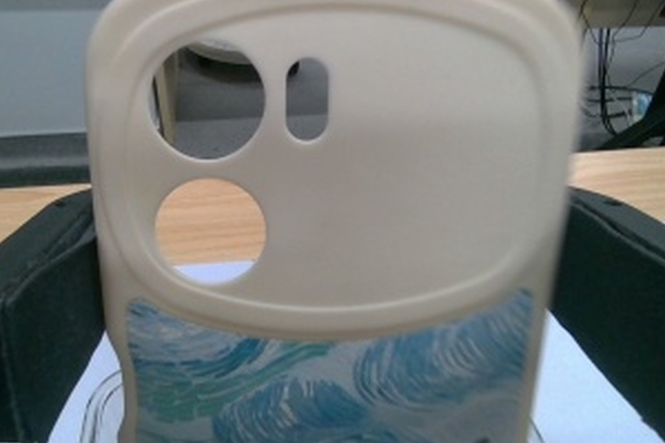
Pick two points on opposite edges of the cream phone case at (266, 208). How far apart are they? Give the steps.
True size ≈ 7.9 cm
Edge pixels: (94, 208), (566, 208)
Apparent size = 566 − 94 = 472 px
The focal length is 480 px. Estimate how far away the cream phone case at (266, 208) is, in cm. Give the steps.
Distance from the camera = focal length × true size / apparent size = 480 × 7.9 / 472 = 8.0 cm
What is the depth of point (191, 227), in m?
0.274
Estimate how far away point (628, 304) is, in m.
0.076
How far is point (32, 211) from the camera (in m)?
0.290
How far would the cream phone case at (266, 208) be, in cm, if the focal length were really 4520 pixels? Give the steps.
Distance from the camera = focal length × true size / apparent size = 4520 × 7.9 / 472 = 75.7 cm
